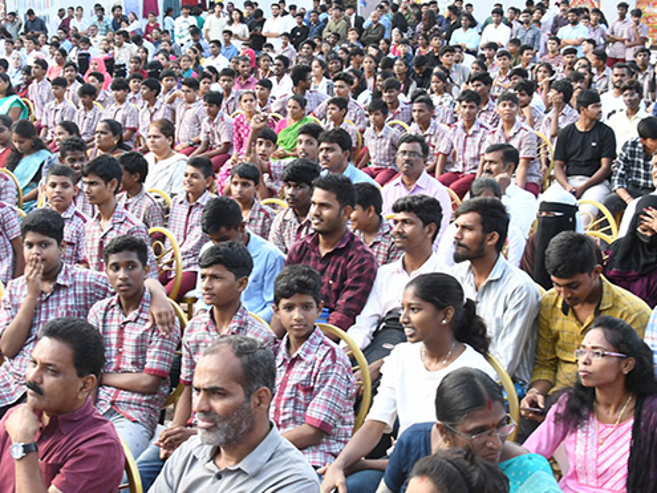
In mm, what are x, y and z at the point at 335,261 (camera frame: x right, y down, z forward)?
(27, 65, 5443)

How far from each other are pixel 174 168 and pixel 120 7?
1500 cm

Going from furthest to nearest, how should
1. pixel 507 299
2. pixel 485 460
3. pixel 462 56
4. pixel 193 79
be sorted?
pixel 462 56 > pixel 193 79 > pixel 507 299 > pixel 485 460

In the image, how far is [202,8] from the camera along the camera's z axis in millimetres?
24815

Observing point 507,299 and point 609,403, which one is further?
point 507,299

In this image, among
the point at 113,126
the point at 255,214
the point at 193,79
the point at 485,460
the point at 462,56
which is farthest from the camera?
the point at 462,56

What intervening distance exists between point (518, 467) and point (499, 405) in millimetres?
161

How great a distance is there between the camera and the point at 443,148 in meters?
9.23

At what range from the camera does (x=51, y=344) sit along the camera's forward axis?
3.11 metres

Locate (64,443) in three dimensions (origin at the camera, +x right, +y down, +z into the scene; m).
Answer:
(-0.67, 0.50, 3.09)

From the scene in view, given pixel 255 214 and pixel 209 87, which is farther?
pixel 209 87

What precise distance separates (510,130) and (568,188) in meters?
0.85

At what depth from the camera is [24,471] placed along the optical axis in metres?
2.93

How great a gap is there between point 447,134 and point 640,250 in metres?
3.82

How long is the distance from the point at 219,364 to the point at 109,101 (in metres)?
11.3

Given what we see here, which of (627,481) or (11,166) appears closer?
(627,481)

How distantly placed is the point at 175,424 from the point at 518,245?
7.89 ft

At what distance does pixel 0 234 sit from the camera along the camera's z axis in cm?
642

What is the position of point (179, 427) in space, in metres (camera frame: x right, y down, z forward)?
(-0.49, 0.60, 4.05)

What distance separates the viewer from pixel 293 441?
380 centimetres

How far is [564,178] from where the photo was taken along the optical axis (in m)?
8.67

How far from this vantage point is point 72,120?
11607 mm

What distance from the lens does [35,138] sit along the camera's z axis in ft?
30.0
